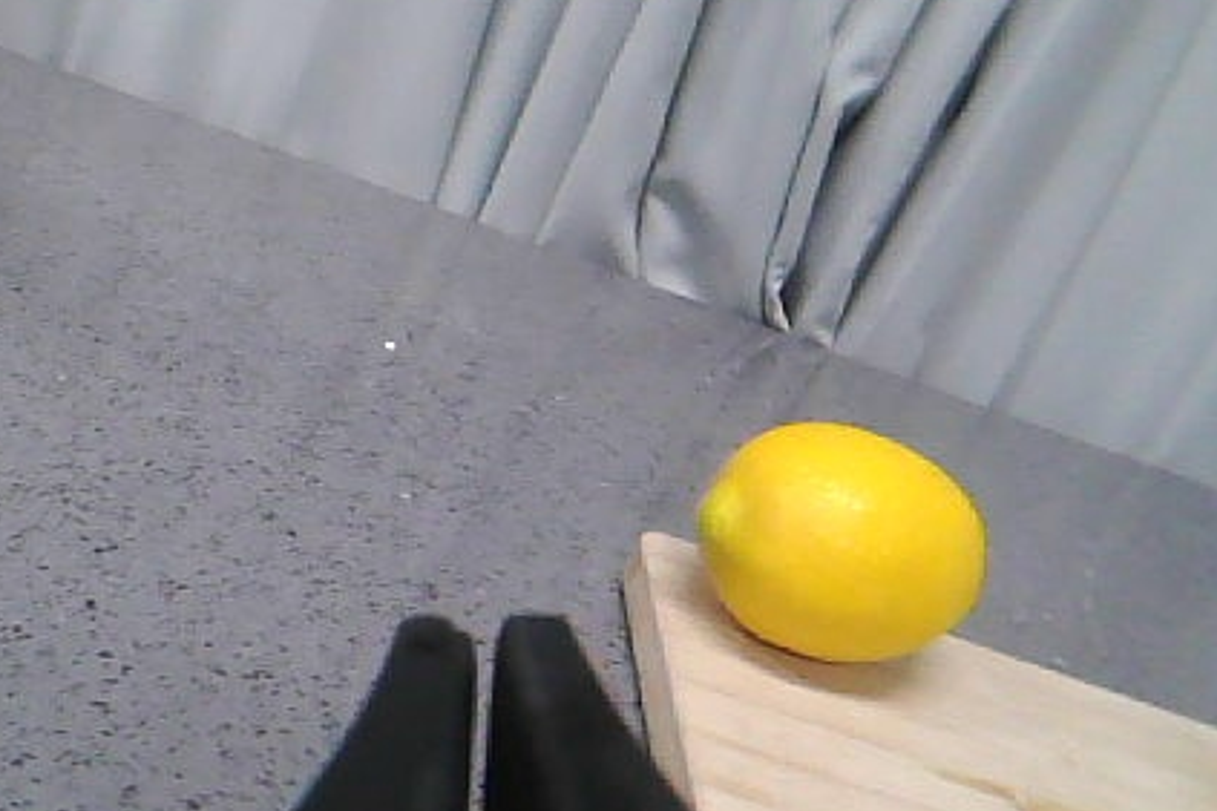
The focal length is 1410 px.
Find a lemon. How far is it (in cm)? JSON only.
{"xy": [847, 539], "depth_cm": 35.8}
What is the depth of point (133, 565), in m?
0.353
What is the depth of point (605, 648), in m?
0.400
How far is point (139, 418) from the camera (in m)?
0.420
